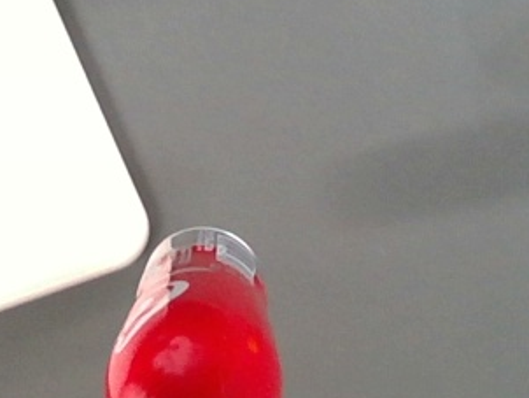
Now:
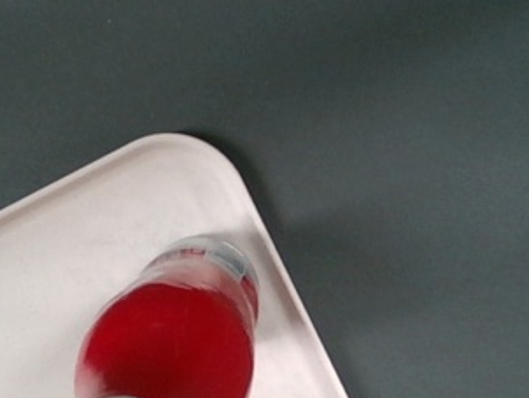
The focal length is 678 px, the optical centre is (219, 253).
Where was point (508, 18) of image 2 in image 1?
out of view
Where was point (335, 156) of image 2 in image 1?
out of view
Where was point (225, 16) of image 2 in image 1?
out of view
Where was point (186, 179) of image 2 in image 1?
out of view
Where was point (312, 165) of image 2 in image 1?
out of view
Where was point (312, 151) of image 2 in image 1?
out of view
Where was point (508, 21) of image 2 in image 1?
out of view
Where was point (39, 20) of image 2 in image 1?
out of view
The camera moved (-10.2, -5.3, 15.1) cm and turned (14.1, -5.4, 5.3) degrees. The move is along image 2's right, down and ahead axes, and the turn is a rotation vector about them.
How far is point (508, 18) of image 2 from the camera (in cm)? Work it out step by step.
Same point in image 1: out of view, so can't triangulate
Estimated depth ~ 28.2 cm
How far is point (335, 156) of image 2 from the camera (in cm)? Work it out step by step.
Same point in image 1: out of view, so can't triangulate
Estimated depth ~ 29.3 cm
